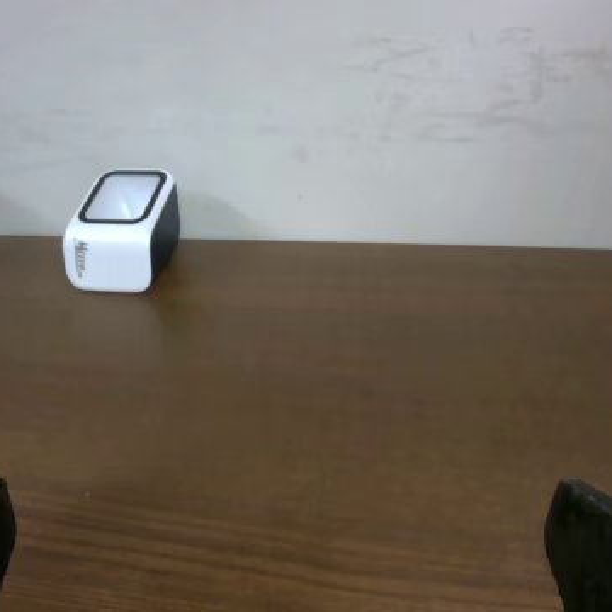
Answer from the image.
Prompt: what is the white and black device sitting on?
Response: a brown wooden surface

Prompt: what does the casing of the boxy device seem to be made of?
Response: it looks like it's made of smooth, hard plastic.

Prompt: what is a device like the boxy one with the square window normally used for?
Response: scanning barcodes or qr codes

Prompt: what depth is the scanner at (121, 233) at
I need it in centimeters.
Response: around 51.9cm

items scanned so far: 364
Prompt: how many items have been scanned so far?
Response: 364 items

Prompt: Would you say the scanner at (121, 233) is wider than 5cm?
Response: yes

